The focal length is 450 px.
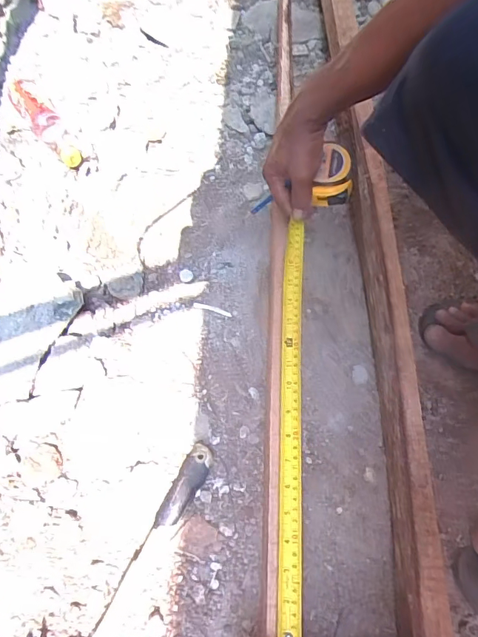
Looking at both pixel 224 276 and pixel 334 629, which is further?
pixel 224 276

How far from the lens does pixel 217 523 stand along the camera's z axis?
49.8cm

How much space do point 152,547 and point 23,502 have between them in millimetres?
151

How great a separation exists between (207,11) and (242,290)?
0.624 meters

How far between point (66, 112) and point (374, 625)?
0.844 m

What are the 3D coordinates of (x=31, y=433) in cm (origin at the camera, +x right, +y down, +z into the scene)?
(-24.3, 13.4, 52.3)

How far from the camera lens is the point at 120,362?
1.913 feet

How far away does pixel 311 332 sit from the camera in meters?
0.586

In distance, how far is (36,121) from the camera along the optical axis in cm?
69.5

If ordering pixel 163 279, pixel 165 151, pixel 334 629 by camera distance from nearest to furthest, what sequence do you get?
pixel 334 629
pixel 163 279
pixel 165 151

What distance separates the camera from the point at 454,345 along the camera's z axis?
58.2 centimetres

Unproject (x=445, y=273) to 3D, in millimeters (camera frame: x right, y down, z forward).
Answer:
(308, -67, 663)

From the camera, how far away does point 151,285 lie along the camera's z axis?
0.631 metres

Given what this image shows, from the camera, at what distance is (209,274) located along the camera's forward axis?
0.652 metres

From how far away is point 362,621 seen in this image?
46.1cm

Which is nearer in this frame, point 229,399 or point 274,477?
point 274,477

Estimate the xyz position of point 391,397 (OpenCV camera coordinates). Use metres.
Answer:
(0.175, 0.091, 0.510)

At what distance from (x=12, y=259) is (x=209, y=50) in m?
0.534

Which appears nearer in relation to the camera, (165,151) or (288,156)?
(288,156)

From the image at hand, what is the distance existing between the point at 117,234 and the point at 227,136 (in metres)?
0.270

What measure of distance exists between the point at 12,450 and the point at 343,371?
1.333 ft

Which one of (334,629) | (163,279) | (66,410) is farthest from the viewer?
(163,279)

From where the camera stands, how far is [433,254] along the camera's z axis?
26.88 inches
